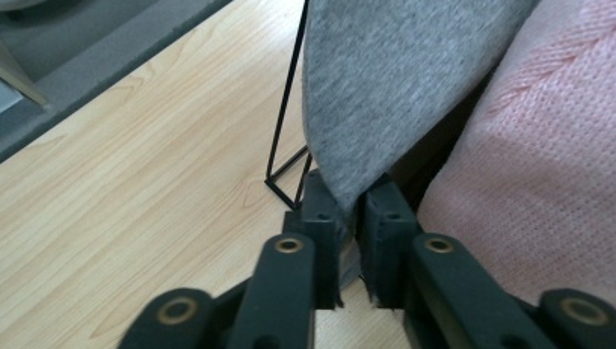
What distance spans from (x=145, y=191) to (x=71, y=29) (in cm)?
144.2

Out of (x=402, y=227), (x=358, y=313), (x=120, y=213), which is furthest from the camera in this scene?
(x=120, y=213)

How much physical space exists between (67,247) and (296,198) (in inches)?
6.80

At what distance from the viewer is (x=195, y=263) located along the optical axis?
22.2 cm

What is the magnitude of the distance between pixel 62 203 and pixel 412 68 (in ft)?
0.921

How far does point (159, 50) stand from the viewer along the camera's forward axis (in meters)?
1.184

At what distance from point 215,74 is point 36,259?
0.198m

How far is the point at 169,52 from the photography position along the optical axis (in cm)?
31.7

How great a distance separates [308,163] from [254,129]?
5.7 cm

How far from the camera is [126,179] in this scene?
259 millimetres

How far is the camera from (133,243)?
23.4 cm

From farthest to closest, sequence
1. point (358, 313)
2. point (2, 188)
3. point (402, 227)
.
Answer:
1. point (2, 188)
2. point (358, 313)
3. point (402, 227)

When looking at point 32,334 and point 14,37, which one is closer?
point 32,334

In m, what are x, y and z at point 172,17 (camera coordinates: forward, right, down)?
(1.254, -0.517, -0.601)

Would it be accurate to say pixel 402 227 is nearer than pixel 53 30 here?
Yes

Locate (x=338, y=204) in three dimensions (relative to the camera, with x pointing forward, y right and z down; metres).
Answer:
(0.095, 0.009, 0.009)

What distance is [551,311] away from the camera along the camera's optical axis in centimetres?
5.2

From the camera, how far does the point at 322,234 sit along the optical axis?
81 millimetres

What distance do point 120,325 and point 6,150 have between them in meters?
1.222

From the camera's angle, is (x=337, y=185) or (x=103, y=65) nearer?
(x=337, y=185)

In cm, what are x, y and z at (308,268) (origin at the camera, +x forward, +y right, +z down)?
(6.3, 0.0, 1.8)

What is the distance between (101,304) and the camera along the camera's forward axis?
8.59 inches

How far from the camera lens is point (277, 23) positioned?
0.317 meters
